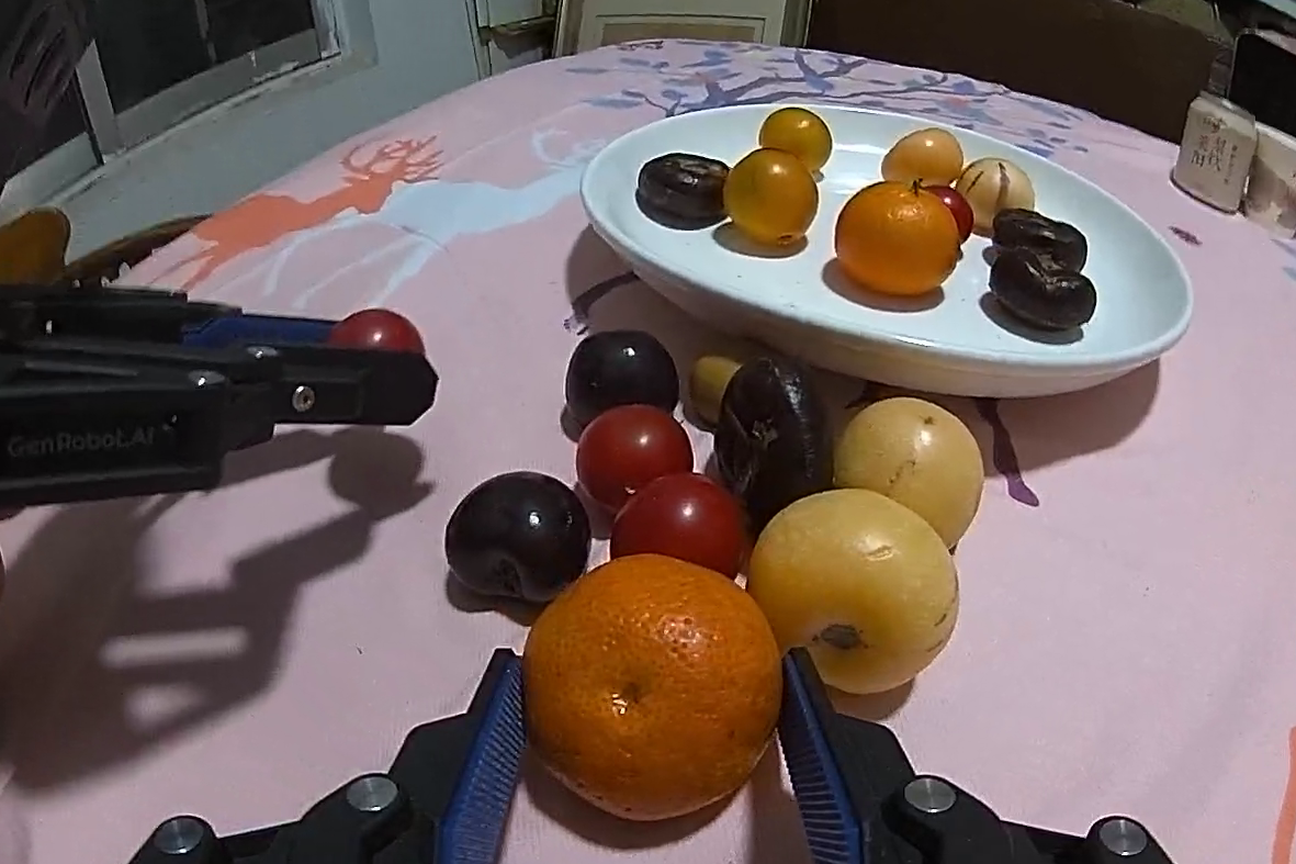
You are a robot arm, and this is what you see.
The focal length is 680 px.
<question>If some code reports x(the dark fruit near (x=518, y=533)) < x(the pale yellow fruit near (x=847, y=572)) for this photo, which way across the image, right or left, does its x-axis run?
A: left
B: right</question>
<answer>B: right</answer>
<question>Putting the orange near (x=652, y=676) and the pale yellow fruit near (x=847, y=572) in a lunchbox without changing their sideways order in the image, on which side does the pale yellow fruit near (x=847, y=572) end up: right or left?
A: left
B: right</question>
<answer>B: right</answer>
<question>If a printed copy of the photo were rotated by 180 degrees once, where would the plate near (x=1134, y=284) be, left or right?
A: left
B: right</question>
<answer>A: left</answer>
